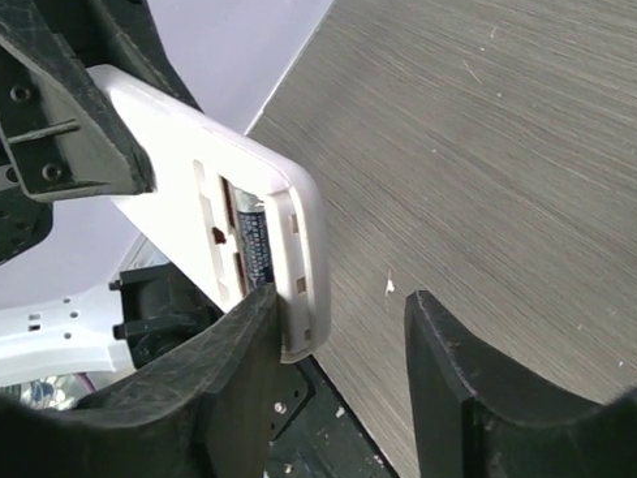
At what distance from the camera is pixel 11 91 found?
20.7 centimetres

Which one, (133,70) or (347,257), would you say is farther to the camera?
(347,257)

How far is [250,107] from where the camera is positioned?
0.748 m

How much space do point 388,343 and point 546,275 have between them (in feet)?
0.472

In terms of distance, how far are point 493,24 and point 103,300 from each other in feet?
1.367

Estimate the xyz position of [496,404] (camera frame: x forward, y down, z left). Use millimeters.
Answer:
(69, 21, -22)

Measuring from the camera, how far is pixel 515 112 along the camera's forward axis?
0.453 m

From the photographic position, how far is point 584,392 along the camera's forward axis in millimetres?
355

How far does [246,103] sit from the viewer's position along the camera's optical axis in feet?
2.500

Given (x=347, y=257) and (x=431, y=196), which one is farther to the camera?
(x=347, y=257)

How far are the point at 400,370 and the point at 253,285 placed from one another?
337mm

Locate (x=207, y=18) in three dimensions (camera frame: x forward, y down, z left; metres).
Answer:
(0.700, -0.272, 0.136)

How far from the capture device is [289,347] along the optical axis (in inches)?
5.59

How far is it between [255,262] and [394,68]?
47.4 cm

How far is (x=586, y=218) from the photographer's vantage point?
1.267ft

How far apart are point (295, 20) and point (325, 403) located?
1.669ft

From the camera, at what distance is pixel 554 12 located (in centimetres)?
45.6

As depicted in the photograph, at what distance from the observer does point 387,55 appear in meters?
0.582

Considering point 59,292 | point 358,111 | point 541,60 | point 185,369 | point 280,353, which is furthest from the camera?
point 59,292

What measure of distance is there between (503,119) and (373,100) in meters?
0.158

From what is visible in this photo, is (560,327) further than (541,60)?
No

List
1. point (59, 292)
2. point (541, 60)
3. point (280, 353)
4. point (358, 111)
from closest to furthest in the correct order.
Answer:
point (280, 353) → point (541, 60) → point (358, 111) → point (59, 292)

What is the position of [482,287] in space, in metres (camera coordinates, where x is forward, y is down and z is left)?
(0.427, 0.037, -0.127)
